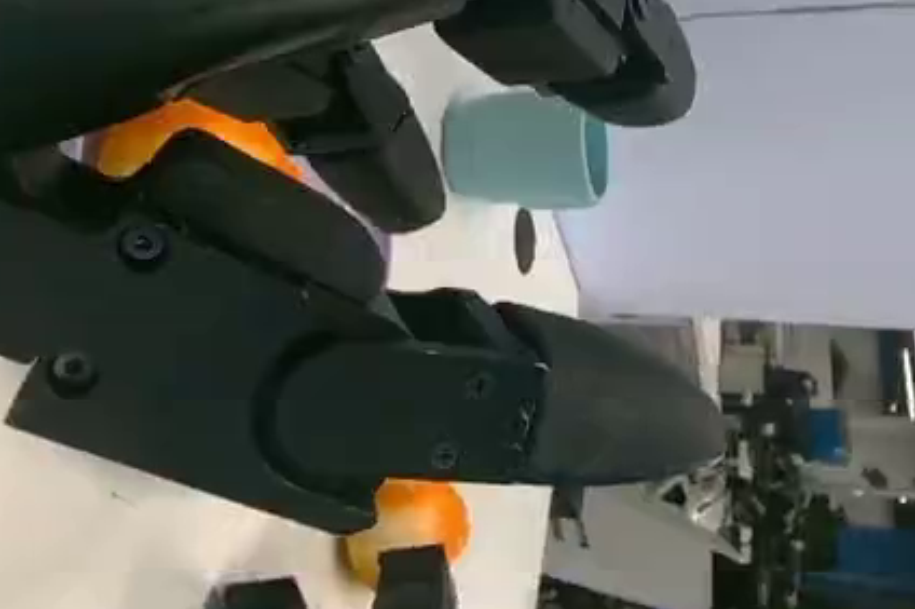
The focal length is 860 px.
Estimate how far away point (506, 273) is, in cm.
67.1
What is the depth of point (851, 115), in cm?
62.7
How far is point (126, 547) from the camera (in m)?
0.285
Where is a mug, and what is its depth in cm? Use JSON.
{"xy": [523, 150], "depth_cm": 53.2}
